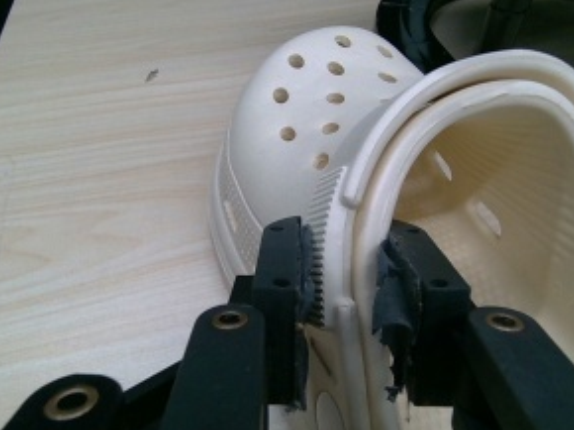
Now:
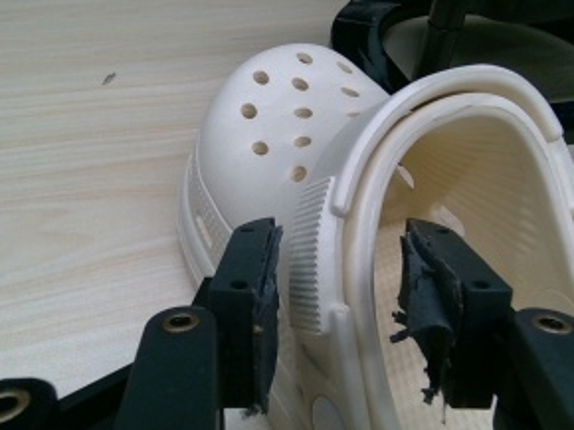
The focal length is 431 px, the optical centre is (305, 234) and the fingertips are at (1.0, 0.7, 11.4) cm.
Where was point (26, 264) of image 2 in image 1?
[79, 267]
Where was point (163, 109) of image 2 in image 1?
[205, 106]
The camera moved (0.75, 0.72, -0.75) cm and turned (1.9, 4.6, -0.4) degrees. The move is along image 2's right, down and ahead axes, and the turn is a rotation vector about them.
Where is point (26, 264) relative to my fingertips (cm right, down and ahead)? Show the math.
Same point in image 1: (79, 267)
Lens distortion: small
With the camera's turn undone = (79, 267) rotated by (-1.9, -4.6, 0.4) degrees = (32, 282)
Shift in y = 282 − 264 = 18 px
Pixels from centre = 282 − 234 = 48 px
Depth = (focal length × move down − pixels from centre × move ahead) / shift = (431 × 0.72 − 48 × (-0.75)) / 18 = (310.32 − (-36)) / 18 = 346.32 / 18 = 19.2 cm
Right of the camera = (x − centre x) × depth / focal length = (26 − 305) × 19.2 / 431 = -12.4 cm
Down from the camera = (y − centre y) × depth / focal length = (264 − 234) × 19.2 / 431 = 1.3 cm
From the fingertips = (right, down, depth) − fingertips = (-12.4, 1.3, 19.2) − (1.0, 0.7, 11.4) = (-13.4, 0.6, 7.8) cm
Between the fingers? no
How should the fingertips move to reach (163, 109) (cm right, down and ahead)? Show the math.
Same point in image 1: (205, 106)
Lens distortion: small
With the camera's turn undone = (205, 106) rotated by (-1.9, -4.6, 0.4) degrees = (170, 118)
Shift in y = 118 − 109 = 9 px, too small to triangulate
Depth by eye ≈ 27.4 cm
Right of the camera = (x − centre x) × depth / focal length = (163 − 305) × 27.4 / 431 = -9.0 cm
Down from the camera = (y − centre y) × depth / focal length = (109 − 234) × 27.4 / 431 = -7.9 cm
From the fingertips = (right, down, depth) − fingertips = (-9.0, -7.9, 27.4) − (1.0, 0.7, 11.4) = (-10.0, -8.6, 16.0) cm
Between the fingers? no
